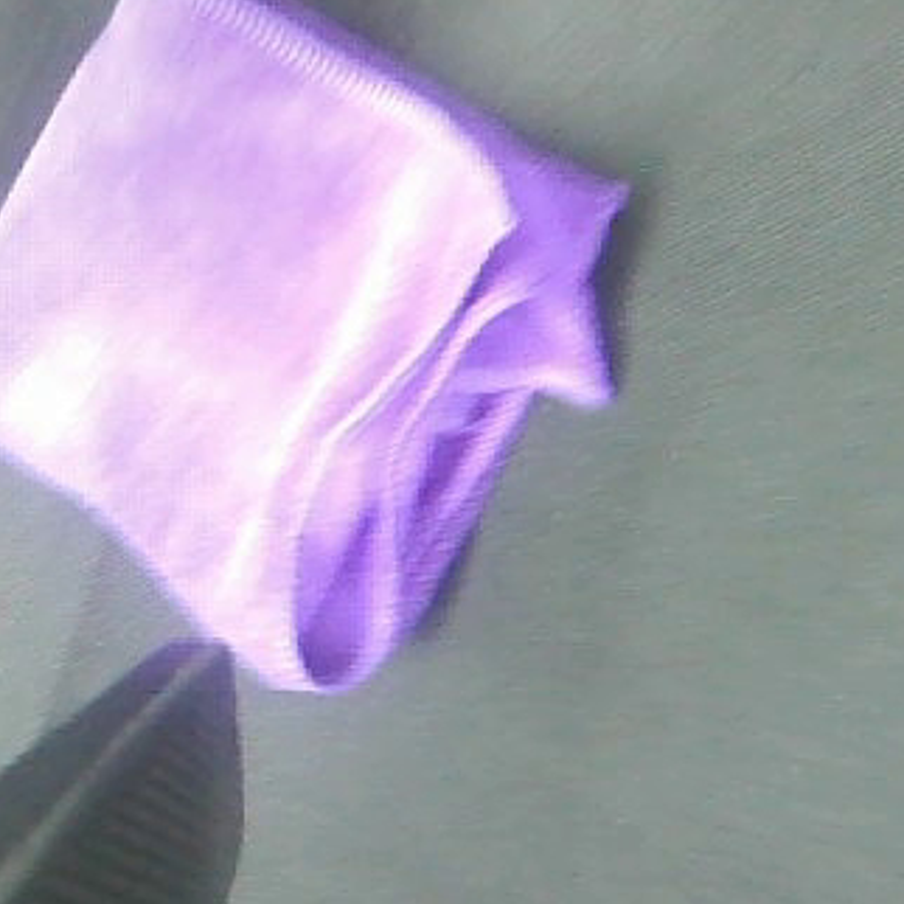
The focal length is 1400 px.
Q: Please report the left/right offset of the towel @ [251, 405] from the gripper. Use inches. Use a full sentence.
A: The side offset from the fingertips to the towel @ [251, 405] works out to 3.7 in to the left.
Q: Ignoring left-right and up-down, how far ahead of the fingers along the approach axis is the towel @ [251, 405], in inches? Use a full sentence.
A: The forward distance from the fingertips along the gripper's pointing direction to the towel @ [251, 405] is 9.8 in.
